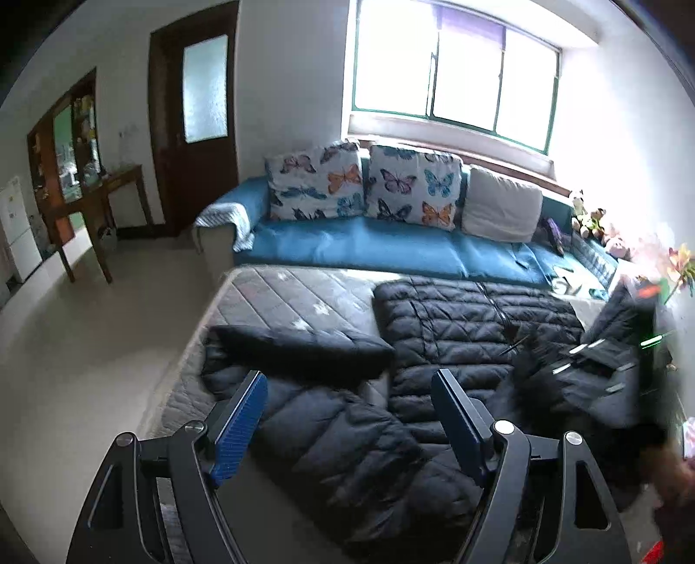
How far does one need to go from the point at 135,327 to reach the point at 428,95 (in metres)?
3.170

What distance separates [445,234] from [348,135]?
4.150ft

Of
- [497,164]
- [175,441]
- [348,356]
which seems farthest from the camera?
[497,164]

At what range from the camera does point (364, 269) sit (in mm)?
1242

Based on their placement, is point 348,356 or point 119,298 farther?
point 119,298

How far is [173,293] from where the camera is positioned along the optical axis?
1.625 m

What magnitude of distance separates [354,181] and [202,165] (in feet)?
4.743

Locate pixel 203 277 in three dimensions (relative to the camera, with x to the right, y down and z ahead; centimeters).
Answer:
(-104.6, -14.2, 177.7)

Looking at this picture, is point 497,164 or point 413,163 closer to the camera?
point 413,163

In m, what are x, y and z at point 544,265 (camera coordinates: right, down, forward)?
(1.289, -0.199, 1.381)

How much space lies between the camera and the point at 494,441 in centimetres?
6.6

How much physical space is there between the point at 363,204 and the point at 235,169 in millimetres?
1168

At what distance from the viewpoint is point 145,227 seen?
2.260 metres

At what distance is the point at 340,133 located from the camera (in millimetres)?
1681

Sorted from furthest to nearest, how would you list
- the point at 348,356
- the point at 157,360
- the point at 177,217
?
1. the point at 177,217
2. the point at 157,360
3. the point at 348,356

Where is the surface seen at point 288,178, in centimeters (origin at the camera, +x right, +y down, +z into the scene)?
(-37.5, -76.6, 159.5)

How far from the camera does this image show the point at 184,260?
6.396 feet

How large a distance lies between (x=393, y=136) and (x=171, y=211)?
2.310 meters

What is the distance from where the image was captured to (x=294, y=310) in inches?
18.40

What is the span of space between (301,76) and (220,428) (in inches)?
83.07

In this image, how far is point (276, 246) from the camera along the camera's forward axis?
4.296ft

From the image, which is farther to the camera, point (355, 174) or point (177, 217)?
point (177, 217)

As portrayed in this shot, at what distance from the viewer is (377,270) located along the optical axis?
1.241 meters
